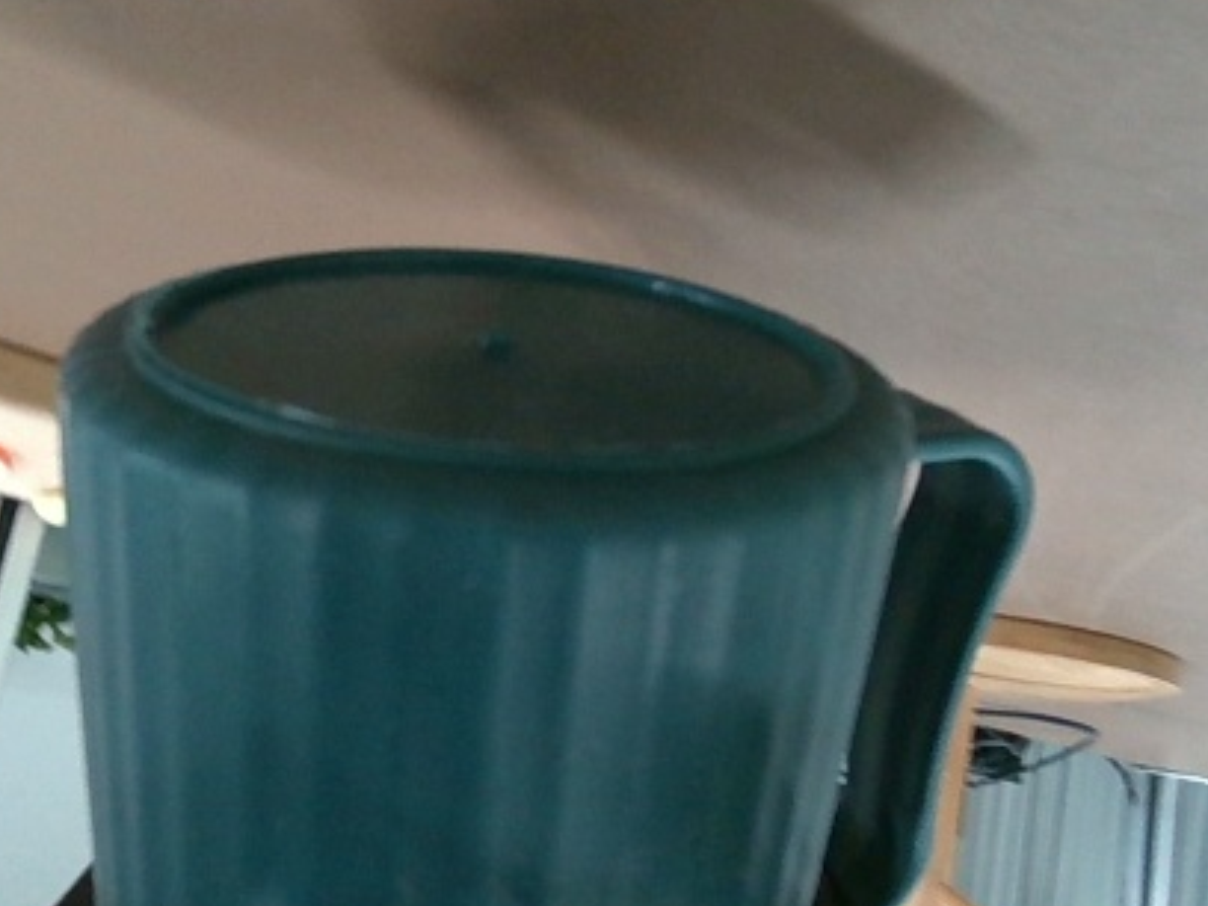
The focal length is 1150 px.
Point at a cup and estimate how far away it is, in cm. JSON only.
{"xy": [466, 715], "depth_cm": 8.3}
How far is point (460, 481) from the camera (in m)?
0.079
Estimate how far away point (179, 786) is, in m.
0.092
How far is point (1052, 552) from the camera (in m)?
0.311
